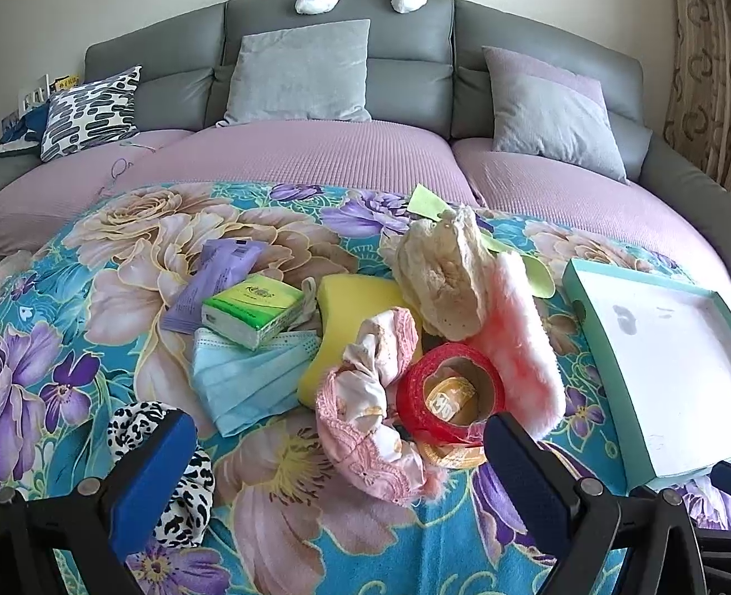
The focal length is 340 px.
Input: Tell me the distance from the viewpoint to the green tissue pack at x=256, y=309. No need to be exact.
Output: 21 cm, roughly.
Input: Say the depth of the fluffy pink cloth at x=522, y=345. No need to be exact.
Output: 16 cm from the camera.
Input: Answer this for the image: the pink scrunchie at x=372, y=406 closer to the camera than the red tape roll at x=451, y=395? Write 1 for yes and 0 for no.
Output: 1
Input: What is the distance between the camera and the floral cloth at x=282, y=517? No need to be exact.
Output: Its depth is about 15 cm.
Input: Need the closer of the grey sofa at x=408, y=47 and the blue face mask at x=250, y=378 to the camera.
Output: the blue face mask
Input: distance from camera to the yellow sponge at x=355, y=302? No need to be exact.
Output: Approximately 22 cm.
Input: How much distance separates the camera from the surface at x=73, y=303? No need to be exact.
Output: 24 cm from the camera.
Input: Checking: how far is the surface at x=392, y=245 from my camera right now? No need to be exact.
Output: Close to 35 cm.
